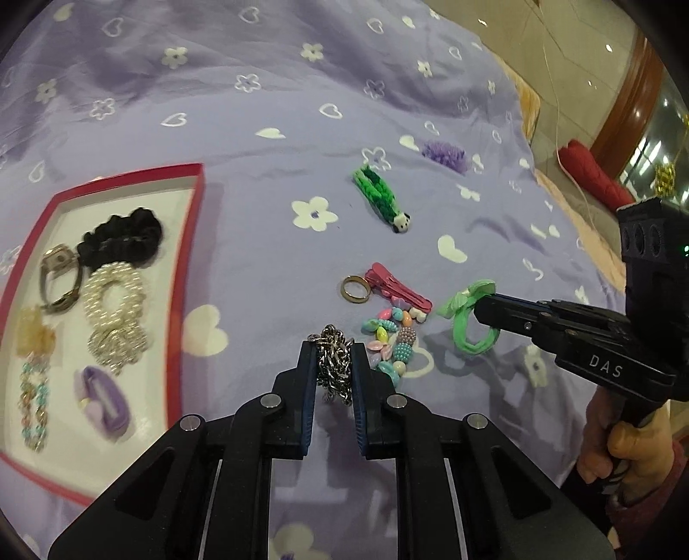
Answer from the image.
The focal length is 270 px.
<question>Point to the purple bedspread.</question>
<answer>(x=267, y=99)</answer>
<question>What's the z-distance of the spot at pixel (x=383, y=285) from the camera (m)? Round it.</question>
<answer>Around 0.20 meters</answer>
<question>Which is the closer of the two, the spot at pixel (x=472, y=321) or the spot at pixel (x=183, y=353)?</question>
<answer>The spot at pixel (x=183, y=353)</answer>
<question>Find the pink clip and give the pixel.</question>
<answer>(x=398, y=291)</answer>
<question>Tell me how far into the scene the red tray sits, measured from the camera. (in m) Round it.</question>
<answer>Around 0.18 meters</answer>
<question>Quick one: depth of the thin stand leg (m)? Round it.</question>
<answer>Not in this picture</answer>
